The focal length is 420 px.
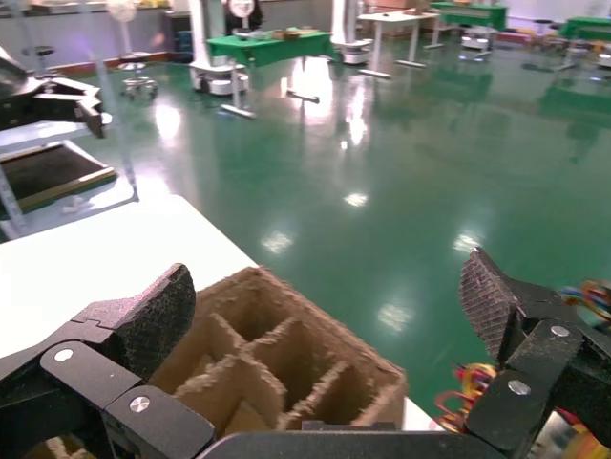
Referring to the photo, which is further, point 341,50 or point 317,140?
point 341,50

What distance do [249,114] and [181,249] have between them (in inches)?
122.62

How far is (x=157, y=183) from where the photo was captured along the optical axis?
9.327 ft

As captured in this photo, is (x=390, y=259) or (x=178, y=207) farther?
(x=390, y=259)

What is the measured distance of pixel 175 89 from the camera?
15.592ft

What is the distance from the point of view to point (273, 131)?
3565 mm

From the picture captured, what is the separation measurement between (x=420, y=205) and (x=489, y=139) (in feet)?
4.092

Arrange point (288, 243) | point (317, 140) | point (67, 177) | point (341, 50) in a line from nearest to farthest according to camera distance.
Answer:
point (67, 177)
point (288, 243)
point (317, 140)
point (341, 50)

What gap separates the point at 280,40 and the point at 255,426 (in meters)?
3.726

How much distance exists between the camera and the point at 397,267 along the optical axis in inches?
79.93

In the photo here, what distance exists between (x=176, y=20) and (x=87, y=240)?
519.7 cm

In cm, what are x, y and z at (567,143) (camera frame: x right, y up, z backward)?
(200.7, 65.5, -321.5)

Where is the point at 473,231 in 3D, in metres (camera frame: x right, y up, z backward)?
(0.908, -0.014, -2.275)

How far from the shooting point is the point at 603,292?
0.357 metres

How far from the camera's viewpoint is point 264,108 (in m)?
4.088

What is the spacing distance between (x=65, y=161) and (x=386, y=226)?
5.425 ft

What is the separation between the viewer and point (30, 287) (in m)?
0.899

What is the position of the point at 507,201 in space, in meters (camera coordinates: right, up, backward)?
(1.224, 0.170, -2.544)

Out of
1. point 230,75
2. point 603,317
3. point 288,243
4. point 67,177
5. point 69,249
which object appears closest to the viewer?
point 603,317

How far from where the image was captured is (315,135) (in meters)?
3.476

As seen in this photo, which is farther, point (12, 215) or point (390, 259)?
point (390, 259)

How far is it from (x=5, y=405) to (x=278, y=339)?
43.2 centimetres

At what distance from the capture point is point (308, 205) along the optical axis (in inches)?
99.86
